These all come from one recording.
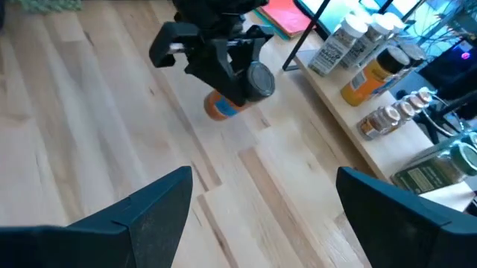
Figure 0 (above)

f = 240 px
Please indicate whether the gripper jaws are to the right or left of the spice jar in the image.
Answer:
Left.
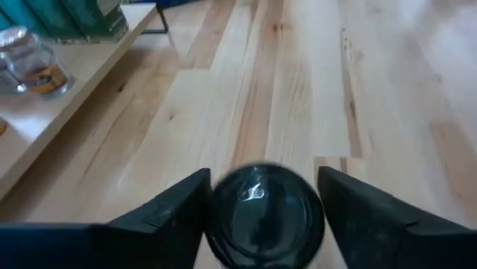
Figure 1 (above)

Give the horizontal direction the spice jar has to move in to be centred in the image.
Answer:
Right.
